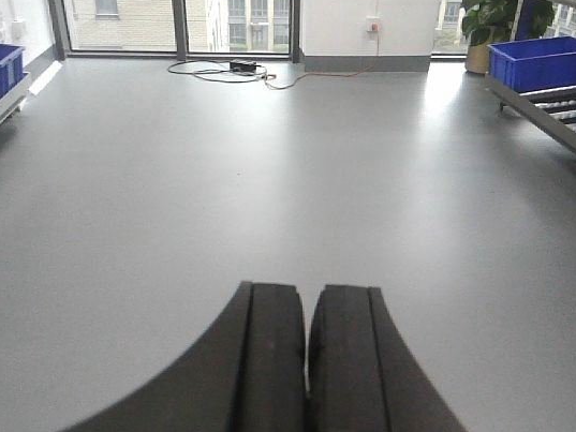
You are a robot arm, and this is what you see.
The photo places point (505,175) at a depth of 2.3 m.
From where the picture was taken, point (245,372) is about 0.1 m away.
Point (279,40) appears at a camera distance of 3.8 m.
Of the two, point (520,162) and point (41,90), the one nearest the camera is point (520,162).
Of point (382,2) and point (35,137), nearest the camera position is point (35,137).
The Euclidean distance from point (279,40) to point (41,90) measures 1.6 m.
